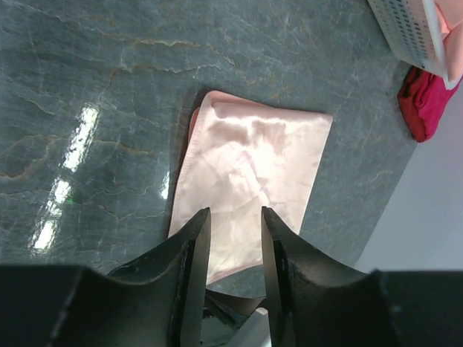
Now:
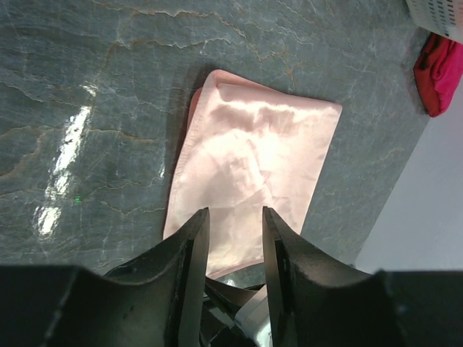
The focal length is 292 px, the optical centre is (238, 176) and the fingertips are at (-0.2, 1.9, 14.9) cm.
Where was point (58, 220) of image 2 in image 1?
[58, 220]
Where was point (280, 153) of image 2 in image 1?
[275, 161]
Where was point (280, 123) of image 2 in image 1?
[273, 135]
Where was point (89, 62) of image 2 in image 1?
[95, 82]
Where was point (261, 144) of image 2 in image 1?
[256, 154]
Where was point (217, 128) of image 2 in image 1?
[214, 141]
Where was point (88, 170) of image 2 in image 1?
[88, 176]
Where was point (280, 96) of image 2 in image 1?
[271, 110]
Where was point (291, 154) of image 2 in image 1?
[286, 163]
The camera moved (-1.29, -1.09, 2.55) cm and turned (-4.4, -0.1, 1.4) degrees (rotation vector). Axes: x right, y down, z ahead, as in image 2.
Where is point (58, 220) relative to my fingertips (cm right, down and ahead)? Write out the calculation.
In image 1: (58, 220)
Lens distortion: small
With the camera's turn undone = (58, 220) rotated by (4.4, 0.1, -1.4) degrees = (61, 202)
Parallax in y = 202 - 220 = -18 px
Pixels from centre = 202 - 176 = 26 px
Depth = (focal length * move down - pixels from centre * move ahead) / parallax = (292 * (-1.09) - 26 * 2.55) / (-18) = (-318.28 - 66.3) / (-18) = -384.58 / (-18) = 21.4 cm
Right of the camera ~ -13.4 cm
Down from the camera ~ 3.2 cm
Offset = (right, down, depth) - fingertips = (-13.4, 3.2, 21.4) - (-0.2, 1.9, 14.9) = (-13.2, 1.3, 6.5) cm
Between the fingers? no
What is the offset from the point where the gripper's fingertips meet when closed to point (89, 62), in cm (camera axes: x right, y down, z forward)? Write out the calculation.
In image 1: (95, 82)
Lens distortion: small
With the camera's turn undone = (95, 82) rotated by (4.4, 0.1, -1.4) degrees = (89, 60)
Parallax in y = 60 - 62 = -2 px, too small to triangulate
Depth by eye ~ 18.5 cm
Right of the camera = (x - centre x) * depth / focal length = (89 - 238) * 18.5 / 292 = -9.4 cm
Down from the camera = (y - centre y) * depth / focal length = (62 - 176) * 18.5 / 292 = -7.2 cm
Offset = (right, down, depth) - fingertips = (-9.4, -7.2, 18.5) - (-0.2, 1.9, 14.9) = (-9.2, -9.1, 3.6) cm
Between the fingers? no
